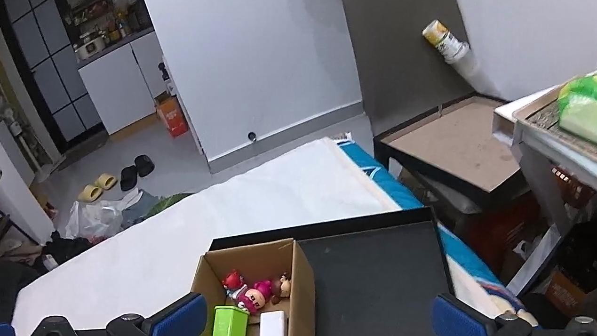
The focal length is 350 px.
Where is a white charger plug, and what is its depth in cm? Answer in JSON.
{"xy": [272, 326], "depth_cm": 47.1}
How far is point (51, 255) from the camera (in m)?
1.483
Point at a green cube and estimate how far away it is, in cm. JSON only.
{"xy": [230, 326], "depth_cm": 45.9}
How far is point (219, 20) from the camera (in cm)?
140.1
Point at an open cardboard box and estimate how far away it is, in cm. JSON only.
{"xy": [304, 291], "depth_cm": 47.0}
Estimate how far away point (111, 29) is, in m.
2.332
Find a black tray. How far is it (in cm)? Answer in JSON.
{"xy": [370, 291], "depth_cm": 51.7}
